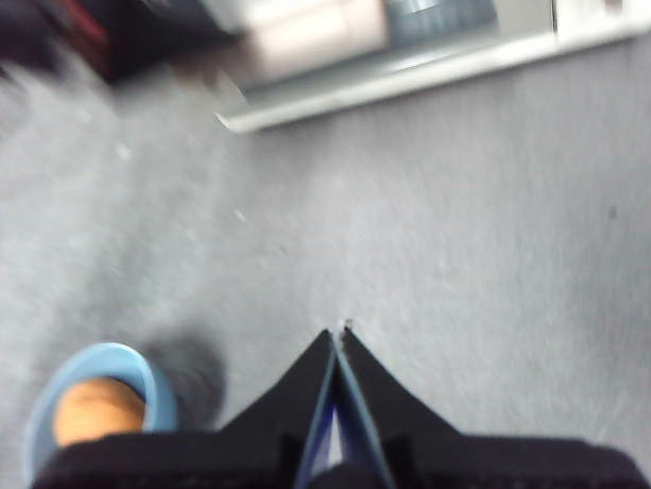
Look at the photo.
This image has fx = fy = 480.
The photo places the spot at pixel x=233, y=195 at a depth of 47 centimetres.
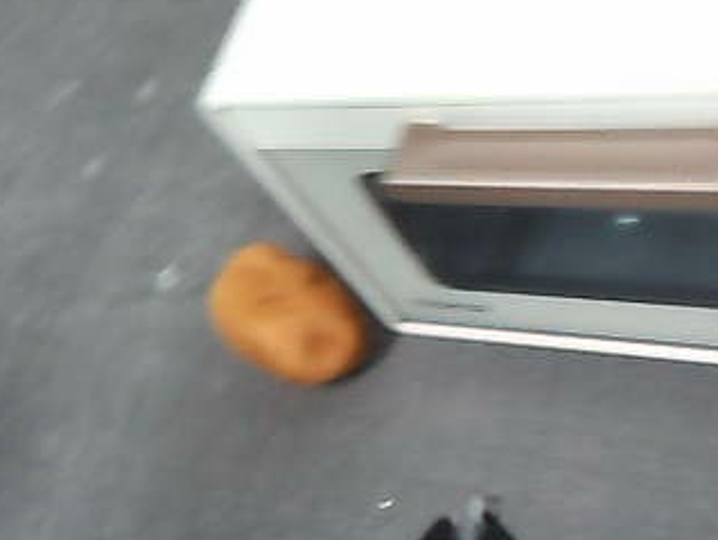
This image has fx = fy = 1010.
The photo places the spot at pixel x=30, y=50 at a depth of 85 centimetres.
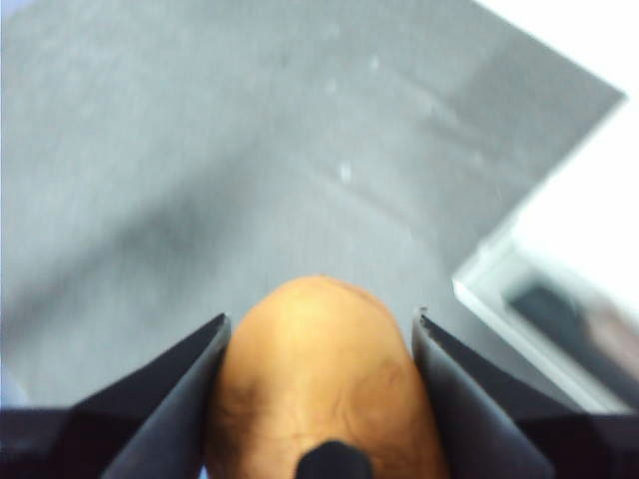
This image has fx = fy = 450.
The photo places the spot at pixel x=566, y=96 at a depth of 60 centimetres.
